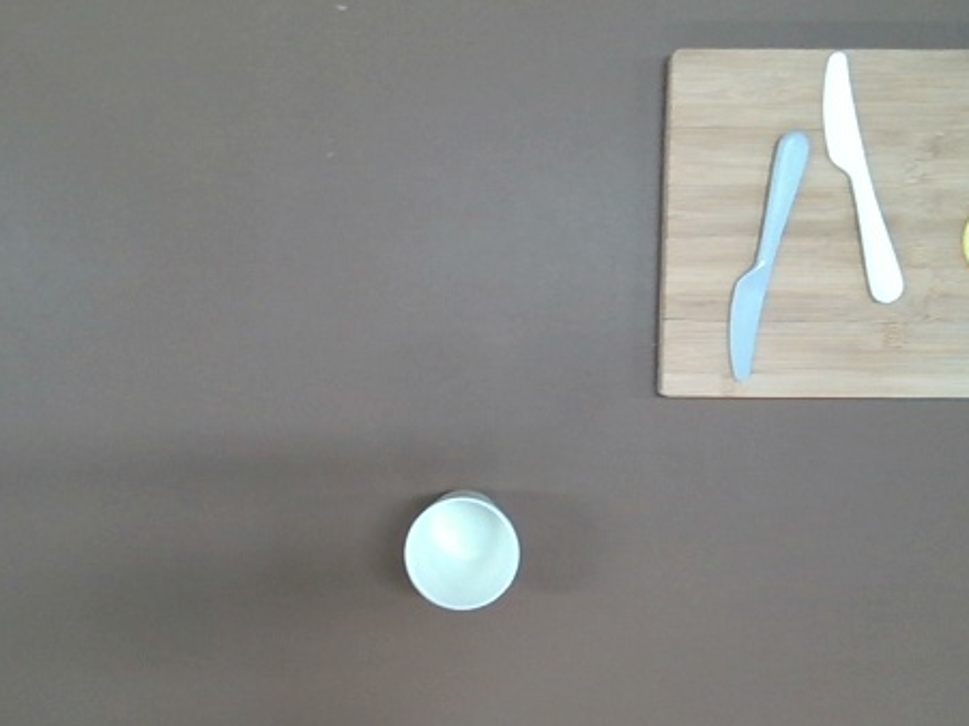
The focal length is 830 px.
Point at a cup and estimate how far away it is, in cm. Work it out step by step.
Position in the image: (463, 550)
Edge pixels: (421, 593), (502, 512)
Apparent size = sqrt((502 - 421)**2 + (593 - 512)**2) = 115 px
Actual size ~ 7.9 cm
Distance from the camera = focal length * actual size / apparent size = 830 * 7.9 / 115 = 57.0 cm
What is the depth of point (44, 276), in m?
0.598
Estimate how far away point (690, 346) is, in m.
0.597
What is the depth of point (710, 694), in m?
0.650
